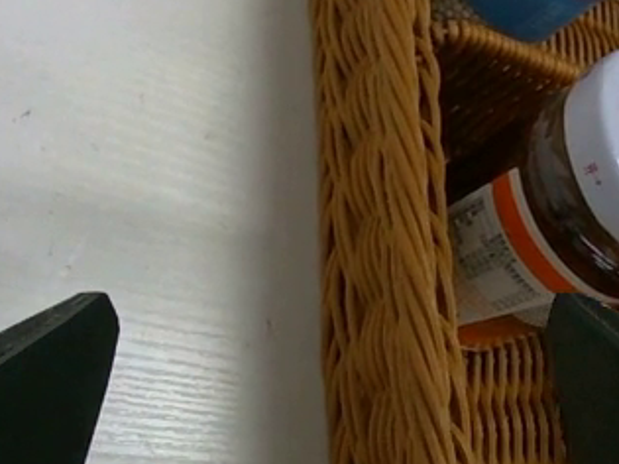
1. Looking at this photo, is the surface at (28, 73) or the surface at (313, 77) farther from where the picture was taken? Return JSON.
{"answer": "surface at (313, 77)"}
2. The surface at (199, 319) closer than the surface at (99, 309)? Return JSON.
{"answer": false}
3. Depth of the surface at (89, 115) from the viewer, in inches? Return JSON.
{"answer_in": 9.1}
